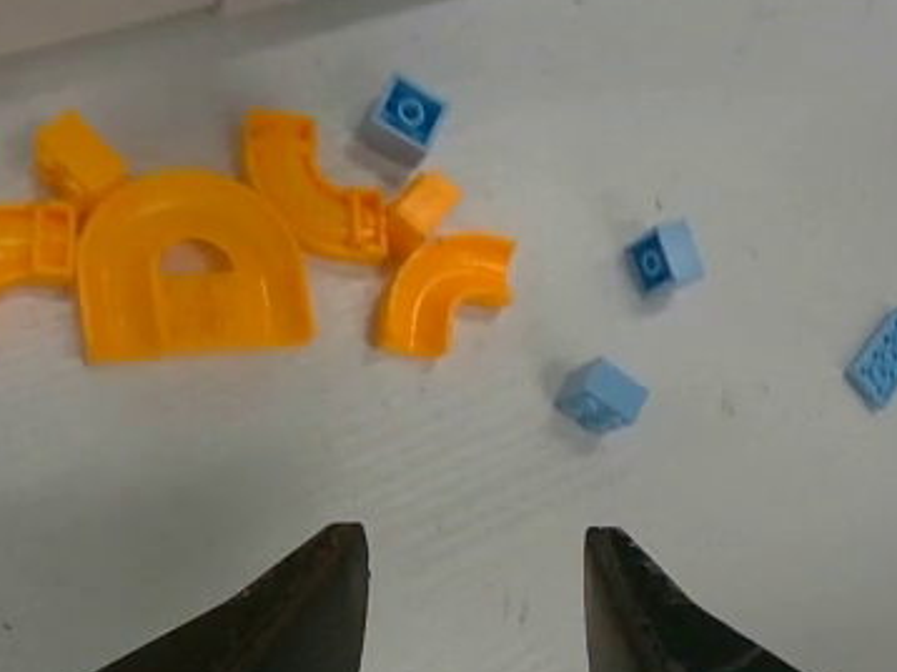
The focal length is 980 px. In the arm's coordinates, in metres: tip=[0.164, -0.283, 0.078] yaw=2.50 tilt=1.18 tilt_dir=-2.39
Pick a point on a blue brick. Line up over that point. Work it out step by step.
Blue brick: pixel (662, 257)
Going straight down, the gripper lands at: (358, 593)
Gap right in the picture ~ 0.074 m
Gap up in the picture ~ 0.089 m
Picture right, in the arm's axes = (cos(yaw), sin(yaw)) = (cos(2.50), sin(2.50)) = (-0.801, 0.598)
Picture up, in the arm's axes = (-sin(yaw), cos(yaw)) = (-0.598, -0.801)
Move = gap right * picture right + gap up * picture up = 0.074 * (-0.801, 0.598) + 0.089 * (-0.598, -0.801) = (-0.112, -0.027) m
New position = tip + move = (0.164, -0.283) + (-0.112, -0.027) = (0.052, -0.310) m
Distance to move = sqrt((-0.112)**2 + (-0.027)**2) = 0.115 m
Already lined up (within 0.02 m)? 0.115 >= 0.02, so no
